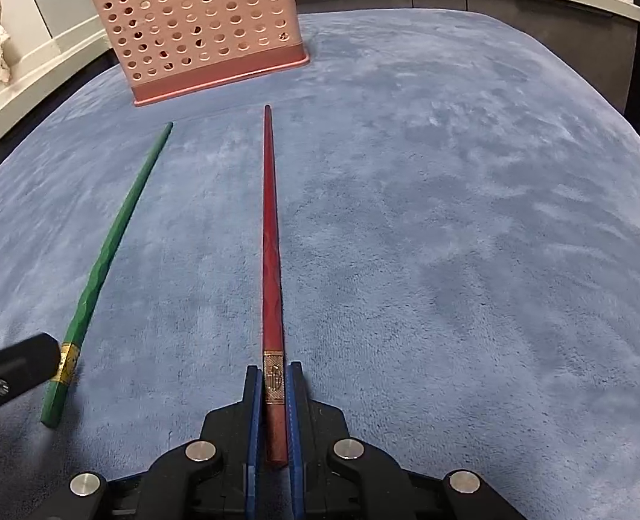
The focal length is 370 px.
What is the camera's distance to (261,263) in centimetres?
16.3

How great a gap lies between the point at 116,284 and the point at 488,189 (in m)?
0.192

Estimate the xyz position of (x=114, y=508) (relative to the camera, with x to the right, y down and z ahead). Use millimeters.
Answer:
(-39, 49, 53)

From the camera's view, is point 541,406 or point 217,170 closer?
point 541,406

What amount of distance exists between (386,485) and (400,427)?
4.9 cm

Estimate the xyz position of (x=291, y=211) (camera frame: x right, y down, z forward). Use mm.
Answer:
(-14, -24, 182)

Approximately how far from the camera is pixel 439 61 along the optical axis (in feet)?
0.983

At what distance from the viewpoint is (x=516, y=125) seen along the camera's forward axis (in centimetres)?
21.5

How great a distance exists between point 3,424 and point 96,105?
0.407 metres

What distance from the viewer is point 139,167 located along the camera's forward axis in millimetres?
238

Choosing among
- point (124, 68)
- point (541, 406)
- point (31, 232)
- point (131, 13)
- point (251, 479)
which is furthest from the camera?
point (124, 68)

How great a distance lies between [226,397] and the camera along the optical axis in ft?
0.400

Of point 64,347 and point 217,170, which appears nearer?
point 64,347

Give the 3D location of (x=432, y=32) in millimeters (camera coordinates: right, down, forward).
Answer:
(140, -271, 373)

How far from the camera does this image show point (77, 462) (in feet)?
0.347

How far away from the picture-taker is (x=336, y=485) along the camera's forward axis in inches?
2.60

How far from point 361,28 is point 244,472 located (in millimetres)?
481

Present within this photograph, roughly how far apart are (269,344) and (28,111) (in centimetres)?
63.4

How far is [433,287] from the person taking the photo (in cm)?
14.2

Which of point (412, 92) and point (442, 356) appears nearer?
point (442, 356)

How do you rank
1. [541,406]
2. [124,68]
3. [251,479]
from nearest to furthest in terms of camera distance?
[251,479]
[541,406]
[124,68]

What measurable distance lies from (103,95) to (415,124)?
415 mm

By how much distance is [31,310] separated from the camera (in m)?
0.162
